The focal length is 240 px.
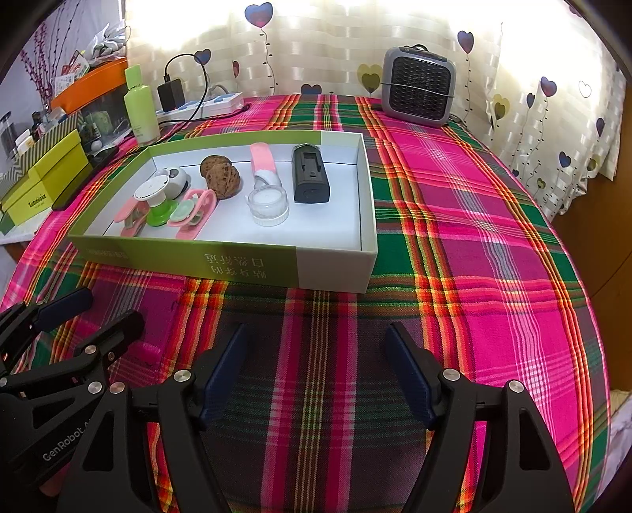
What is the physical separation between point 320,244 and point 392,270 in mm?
49

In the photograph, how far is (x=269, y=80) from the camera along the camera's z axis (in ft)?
1.381

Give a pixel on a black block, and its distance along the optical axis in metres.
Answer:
(310, 175), 0.172 metres

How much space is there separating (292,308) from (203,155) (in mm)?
197

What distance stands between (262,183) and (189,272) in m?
0.084

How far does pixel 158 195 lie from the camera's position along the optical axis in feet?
0.512

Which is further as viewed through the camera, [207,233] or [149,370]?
[207,233]

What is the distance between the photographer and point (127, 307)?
0.127m

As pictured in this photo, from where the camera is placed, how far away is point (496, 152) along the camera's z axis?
445 mm

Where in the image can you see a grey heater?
[419, 85]

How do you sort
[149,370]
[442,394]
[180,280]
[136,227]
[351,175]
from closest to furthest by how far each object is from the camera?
1. [442,394]
2. [149,370]
3. [180,280]
4. [136,227]
5. [351,175]

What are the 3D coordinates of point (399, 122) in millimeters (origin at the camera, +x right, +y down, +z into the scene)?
(138, -230, 326)

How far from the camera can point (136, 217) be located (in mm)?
161

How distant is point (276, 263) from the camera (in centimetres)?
11.6

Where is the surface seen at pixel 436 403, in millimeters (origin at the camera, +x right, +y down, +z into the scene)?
(39, 45, 62)

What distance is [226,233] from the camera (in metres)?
0.164

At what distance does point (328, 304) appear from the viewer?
0.429 ft

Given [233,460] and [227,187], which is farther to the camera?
[227,187]

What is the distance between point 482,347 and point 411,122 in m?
0.362

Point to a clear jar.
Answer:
(268, 203)
